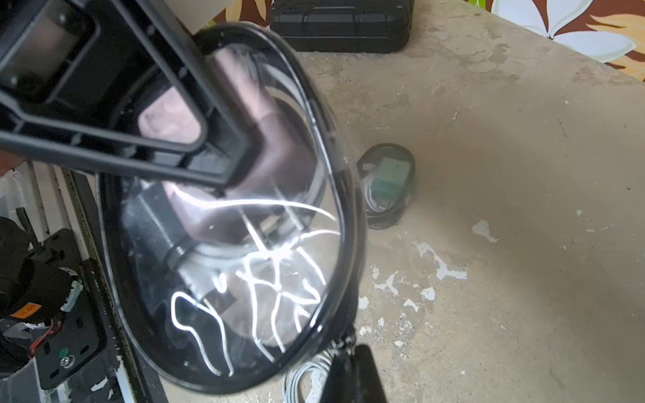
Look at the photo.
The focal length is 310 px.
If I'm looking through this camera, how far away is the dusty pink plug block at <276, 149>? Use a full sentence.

The dusty pink plug block at <276, 149> lies at roughly 0.089m from the camera.

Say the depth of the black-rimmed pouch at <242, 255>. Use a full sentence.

From where the picture was taken, the black-rimmed pouch at <242, 255> is about 0.095m away.

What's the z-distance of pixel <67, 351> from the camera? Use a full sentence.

The z-distance from the camera to pixel <67, 351> is 0.407m.

